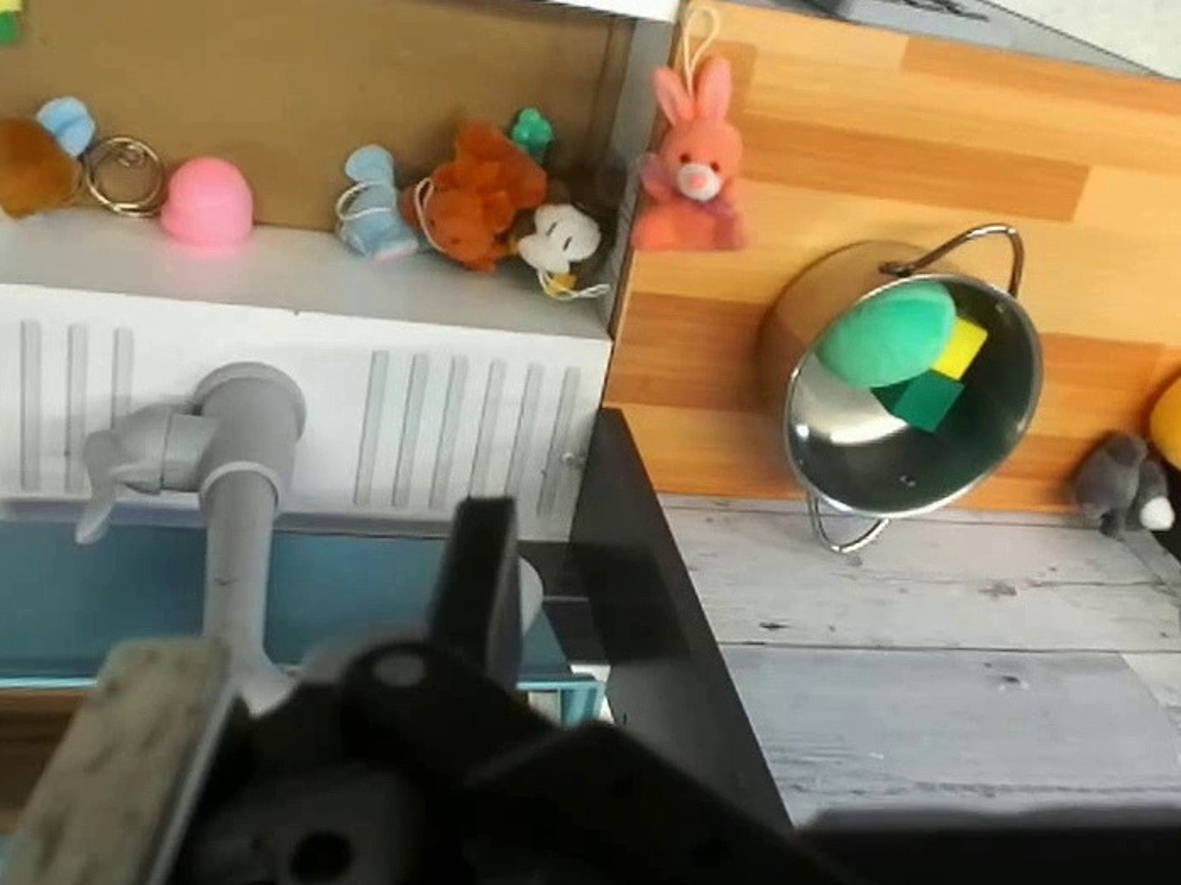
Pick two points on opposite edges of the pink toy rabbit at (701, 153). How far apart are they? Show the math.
Real size ≈ 4.1 cm
Endpoints: (650, 153), (741, 153)
Apparent size = 741 - 650 = 91 px
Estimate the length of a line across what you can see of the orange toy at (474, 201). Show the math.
Real size ≈ 6.3 cm
Endpoints: (435, 250), (518, 147)
Apparent size = √((518 - 435)² + (250 - 147)²) = 132 px
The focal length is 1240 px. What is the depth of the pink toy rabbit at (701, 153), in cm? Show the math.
Depth = focal length × real size / apparent size = 1240 × 4.1 / 91 = 55.9 cm
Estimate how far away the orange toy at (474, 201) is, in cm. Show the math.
Depth = focal length × real size / apparent size = 1240 × 6.3 / 132 = 59.2 cm
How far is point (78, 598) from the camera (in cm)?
47.2
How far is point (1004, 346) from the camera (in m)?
0.597
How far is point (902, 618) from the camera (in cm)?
59.0
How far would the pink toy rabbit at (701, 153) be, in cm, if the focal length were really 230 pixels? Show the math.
Depth = focal length × real size / apparent size = 230 × 4.1 / 91 = 10.4 cm
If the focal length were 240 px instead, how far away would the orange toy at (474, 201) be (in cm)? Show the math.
Depth = focal length × real size / apparent size = 240 × 6.3 / 132 = 11.5 cm
